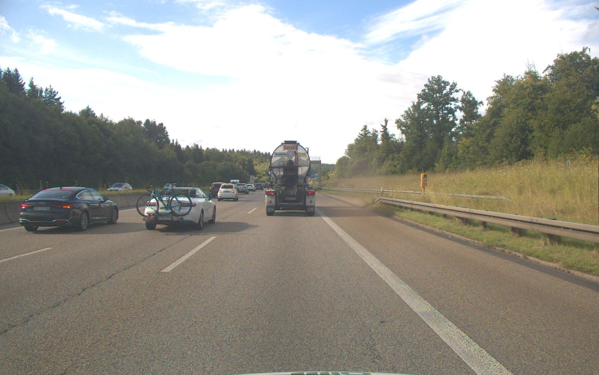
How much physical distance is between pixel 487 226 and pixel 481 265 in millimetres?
6316

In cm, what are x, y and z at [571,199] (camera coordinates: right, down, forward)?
(1030, 54, 1943)

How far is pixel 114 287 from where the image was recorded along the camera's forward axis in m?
7.41

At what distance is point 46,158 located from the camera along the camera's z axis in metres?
67.1

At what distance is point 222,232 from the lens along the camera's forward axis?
622 inches

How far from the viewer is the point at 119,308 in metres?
6.29

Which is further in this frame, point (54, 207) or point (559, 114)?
point (559, 114)

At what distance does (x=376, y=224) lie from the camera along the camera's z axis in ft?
63.0

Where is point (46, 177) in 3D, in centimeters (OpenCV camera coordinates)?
(-3435, -94, 6703)

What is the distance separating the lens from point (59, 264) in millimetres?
9534

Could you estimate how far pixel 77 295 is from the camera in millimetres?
6946

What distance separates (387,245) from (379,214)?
40.4ft

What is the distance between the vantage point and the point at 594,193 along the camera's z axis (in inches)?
708

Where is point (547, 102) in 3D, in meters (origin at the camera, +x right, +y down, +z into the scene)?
(33.58, -10.73, 69.71)

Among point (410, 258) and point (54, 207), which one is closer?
point (410, 258)

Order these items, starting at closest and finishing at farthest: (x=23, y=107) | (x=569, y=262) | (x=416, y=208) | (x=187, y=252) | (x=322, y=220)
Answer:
(x=569, y=262) < (x=187, y=252) < (x=322, y=220) < (x=416, y=208) < (x=23, y=107)

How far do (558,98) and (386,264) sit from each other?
2642 inches

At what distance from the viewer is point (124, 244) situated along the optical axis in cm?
1264

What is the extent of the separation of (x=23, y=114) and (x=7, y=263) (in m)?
61.3

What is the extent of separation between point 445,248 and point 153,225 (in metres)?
8.07

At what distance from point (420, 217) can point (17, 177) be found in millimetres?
54283

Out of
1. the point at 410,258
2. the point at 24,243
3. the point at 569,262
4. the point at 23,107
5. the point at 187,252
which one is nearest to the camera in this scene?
the point at 569,262

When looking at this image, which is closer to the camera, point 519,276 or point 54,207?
point 519,276
